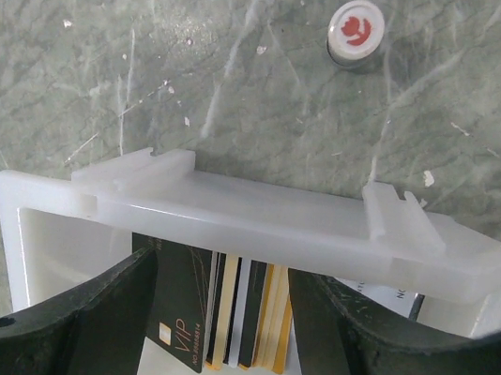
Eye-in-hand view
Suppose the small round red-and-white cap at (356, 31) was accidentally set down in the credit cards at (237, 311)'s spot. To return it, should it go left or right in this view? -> Right
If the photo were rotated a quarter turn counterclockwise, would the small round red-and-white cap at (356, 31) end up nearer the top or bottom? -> Top
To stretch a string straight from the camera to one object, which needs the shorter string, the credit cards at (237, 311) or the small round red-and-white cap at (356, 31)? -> The small round red-and-white cap
